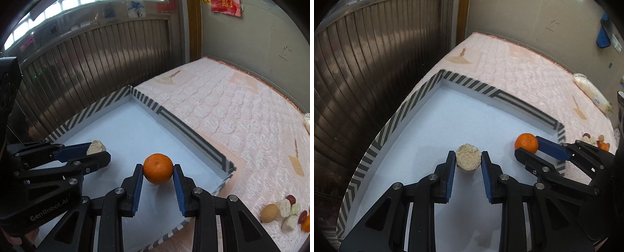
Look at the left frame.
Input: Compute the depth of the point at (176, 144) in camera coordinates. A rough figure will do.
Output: 16 cm.
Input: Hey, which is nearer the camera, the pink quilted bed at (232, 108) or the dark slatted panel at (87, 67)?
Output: The pink quilted bed.
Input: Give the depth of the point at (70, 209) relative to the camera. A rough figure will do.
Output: 5 cm.
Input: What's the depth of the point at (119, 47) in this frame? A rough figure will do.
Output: 30 cm.
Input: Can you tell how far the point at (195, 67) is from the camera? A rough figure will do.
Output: 35 cm.
